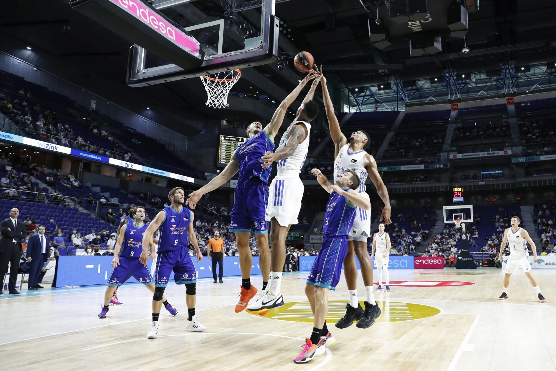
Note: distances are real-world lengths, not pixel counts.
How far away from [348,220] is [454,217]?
2360 centimetres

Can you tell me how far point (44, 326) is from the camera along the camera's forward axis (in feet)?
20.0

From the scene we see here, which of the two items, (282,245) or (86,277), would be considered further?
(86,277)

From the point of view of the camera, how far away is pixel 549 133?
35.2 m

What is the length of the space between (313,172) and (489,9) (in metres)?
26.5

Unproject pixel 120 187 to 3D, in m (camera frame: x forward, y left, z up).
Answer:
(28.78, 11.30, -0.12)

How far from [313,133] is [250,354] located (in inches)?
1524

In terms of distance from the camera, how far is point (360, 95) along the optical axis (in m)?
43.4

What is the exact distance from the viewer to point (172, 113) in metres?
34.3

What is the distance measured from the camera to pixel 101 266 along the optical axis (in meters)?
13.4

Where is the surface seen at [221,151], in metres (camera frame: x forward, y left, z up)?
(32.00, 4.53, 2.75)

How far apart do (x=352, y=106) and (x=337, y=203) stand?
138 ft

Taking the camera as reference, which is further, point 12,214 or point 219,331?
point 12,214

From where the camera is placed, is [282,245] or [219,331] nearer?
[282,245]

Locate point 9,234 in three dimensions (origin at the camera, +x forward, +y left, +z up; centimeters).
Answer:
(973, 653, -119)

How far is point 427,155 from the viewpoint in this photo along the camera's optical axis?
3716 centimetres

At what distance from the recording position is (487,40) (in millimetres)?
28906

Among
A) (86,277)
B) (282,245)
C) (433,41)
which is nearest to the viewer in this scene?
(282,245)

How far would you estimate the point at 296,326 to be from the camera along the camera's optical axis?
618 centimetres

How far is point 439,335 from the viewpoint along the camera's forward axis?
5.38 m

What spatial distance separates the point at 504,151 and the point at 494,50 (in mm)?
9453

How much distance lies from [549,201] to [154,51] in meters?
38.4

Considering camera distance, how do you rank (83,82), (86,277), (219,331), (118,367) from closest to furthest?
1. (118,367)
2. (219,331)
3. (86,277)
4. (83,82)
